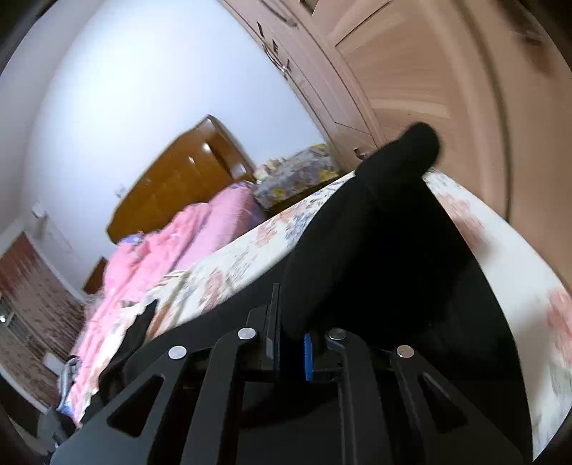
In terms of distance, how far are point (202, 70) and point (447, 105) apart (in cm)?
177.8

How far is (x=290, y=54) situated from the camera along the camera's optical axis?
62.0cm

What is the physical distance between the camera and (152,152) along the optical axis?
62.53 inches

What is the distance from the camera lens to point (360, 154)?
0.699m

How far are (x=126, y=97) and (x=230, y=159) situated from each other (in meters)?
1.228

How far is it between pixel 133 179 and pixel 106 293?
1099 mm

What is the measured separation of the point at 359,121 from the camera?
1.630 ft

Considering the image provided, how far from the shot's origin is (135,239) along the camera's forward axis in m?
1.678

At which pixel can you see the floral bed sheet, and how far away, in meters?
(243, 265), 0.363 meters

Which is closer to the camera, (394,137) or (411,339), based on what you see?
(411,339)

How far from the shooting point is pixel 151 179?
163.9 centimetres

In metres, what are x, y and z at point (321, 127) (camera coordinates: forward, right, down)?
(1.293, 0.217, -0.708)

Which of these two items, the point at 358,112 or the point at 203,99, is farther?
the point at 203,99

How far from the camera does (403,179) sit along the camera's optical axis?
83 mm

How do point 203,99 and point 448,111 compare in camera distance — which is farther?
point 203,99

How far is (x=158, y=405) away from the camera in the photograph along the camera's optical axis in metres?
0.040

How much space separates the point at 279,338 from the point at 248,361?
15mm

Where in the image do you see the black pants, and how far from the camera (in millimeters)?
(358, 233), 86 millimeters

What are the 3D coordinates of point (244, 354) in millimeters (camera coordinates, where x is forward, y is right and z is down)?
(72, -16, 43)

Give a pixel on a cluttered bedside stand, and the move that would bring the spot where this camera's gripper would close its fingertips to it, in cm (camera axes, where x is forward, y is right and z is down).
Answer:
[297, 172], offset (121.8, 5.7, -44.5)
